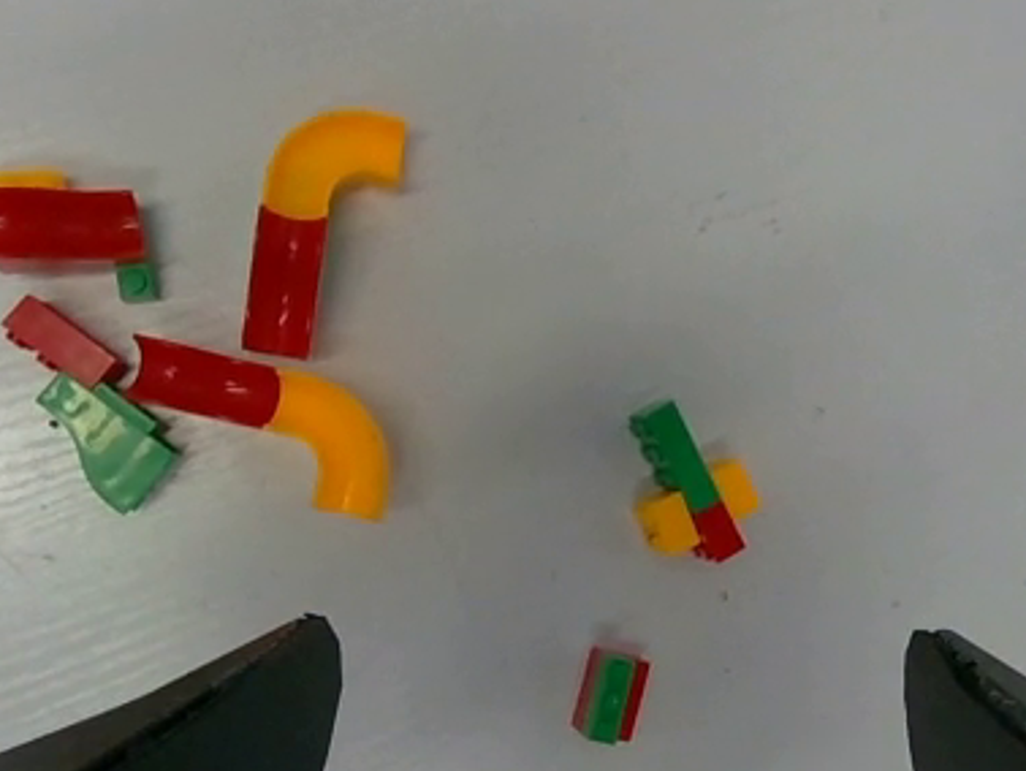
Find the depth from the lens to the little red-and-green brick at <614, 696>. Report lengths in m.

0.296 meters.

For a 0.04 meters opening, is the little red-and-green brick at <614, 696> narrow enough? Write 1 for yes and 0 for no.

1

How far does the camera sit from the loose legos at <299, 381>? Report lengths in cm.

26.0 centimeters.

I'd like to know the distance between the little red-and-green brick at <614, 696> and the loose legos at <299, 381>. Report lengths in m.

0.118 meters.

